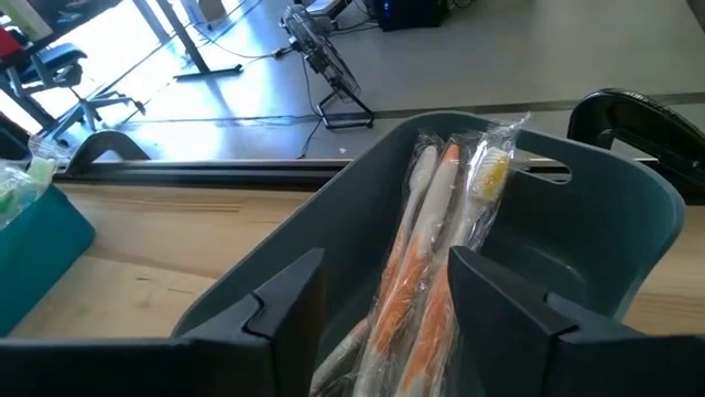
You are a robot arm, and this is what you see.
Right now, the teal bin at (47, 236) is 36 cm from the gripper tips.
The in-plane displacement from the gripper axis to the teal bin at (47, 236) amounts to 29 cm left and 9 cm down.
